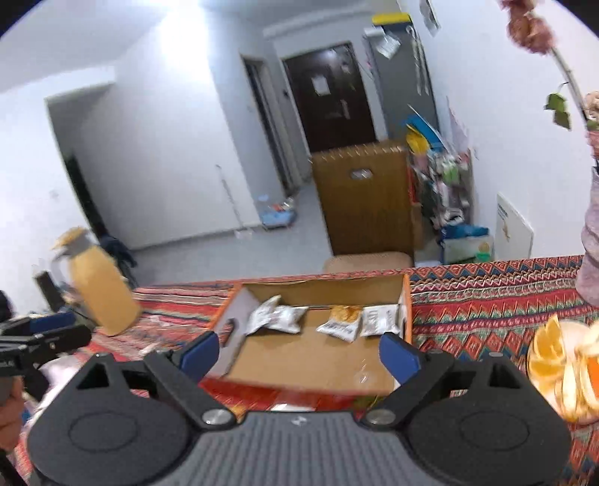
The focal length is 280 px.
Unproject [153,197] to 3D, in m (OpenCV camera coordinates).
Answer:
(-1.897, -0.932, 3.131)

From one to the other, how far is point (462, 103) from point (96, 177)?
452.9 cm

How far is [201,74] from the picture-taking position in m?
2.117

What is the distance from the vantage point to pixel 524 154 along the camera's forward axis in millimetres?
737

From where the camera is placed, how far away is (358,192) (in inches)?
42.37

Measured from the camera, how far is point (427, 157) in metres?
1.879

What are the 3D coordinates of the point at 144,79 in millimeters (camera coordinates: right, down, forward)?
(-1767, -2143, 2212)

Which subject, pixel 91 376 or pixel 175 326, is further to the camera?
pixel 175 326

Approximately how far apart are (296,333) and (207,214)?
9.463 ft

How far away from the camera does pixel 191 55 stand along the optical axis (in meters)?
1.999

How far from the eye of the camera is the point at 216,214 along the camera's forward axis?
3047 mm

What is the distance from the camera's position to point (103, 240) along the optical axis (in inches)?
82.57

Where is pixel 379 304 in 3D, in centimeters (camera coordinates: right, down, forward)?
(14.2, 6.4, 49.4)

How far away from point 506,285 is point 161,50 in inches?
133.76

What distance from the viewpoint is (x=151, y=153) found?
2760 mm

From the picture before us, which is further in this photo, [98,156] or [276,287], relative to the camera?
[98,156]

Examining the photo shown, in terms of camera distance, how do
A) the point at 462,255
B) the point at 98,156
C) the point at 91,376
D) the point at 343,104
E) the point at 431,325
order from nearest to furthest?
the point at 91,376 < the point at 431,325 < the point at 462,255 < the point at 98,156 < the point at 343,104

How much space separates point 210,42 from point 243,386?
3.161 metres

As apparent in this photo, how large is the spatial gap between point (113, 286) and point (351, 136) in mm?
4399

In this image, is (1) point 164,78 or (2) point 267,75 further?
(2) point 267,75

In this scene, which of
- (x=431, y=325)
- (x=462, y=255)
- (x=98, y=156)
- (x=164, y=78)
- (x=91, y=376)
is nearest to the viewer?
(x=91, y=376)

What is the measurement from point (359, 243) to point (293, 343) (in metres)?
0.782

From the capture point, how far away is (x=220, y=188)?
283.8 centimetres
